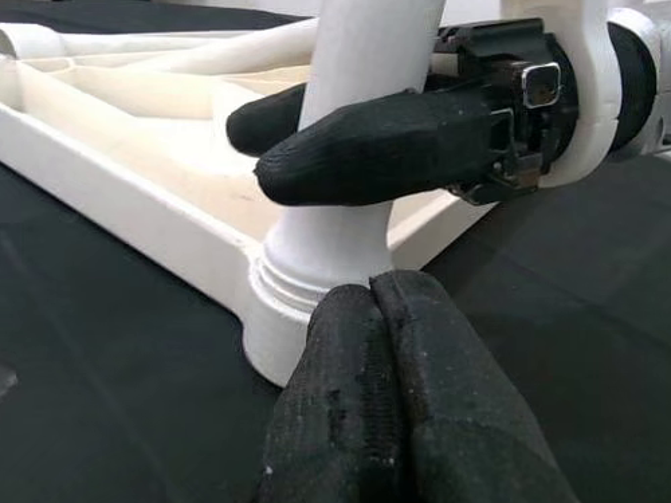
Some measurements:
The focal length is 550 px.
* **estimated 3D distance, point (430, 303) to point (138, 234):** 0.197 m
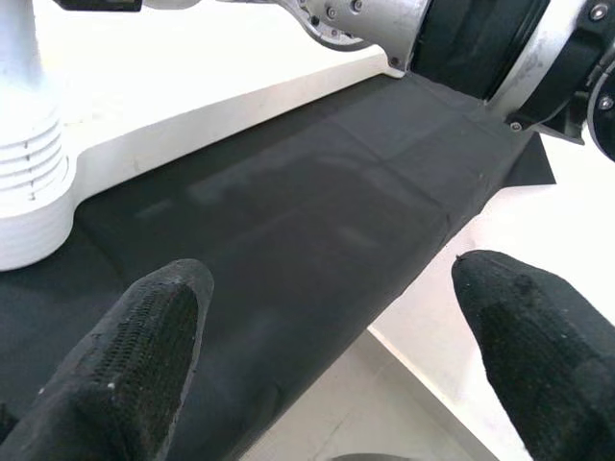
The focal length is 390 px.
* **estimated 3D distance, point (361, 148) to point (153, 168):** 0.208 m
